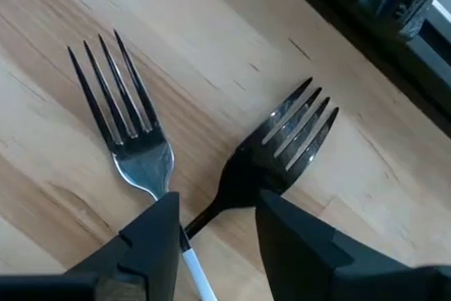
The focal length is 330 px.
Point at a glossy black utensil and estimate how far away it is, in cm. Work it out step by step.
Position in the image: (257, 169)
Endpoints: (200, 230), (329, 100)
Apparent size = √((329 − 200)² + (230 − 100)²) = 183 px
True size ≈ 7.6 cm
Depth = focal length × true size / apparent size = 330 × 7.6 / 183 = 13.7 cm
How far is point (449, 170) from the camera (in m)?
0.147
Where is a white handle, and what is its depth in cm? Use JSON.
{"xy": [200, 280], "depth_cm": 12.7}
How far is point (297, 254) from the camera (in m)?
0.073
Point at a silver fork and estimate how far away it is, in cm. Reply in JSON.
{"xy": [138, 147], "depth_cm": 12.8}
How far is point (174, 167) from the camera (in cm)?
13.0
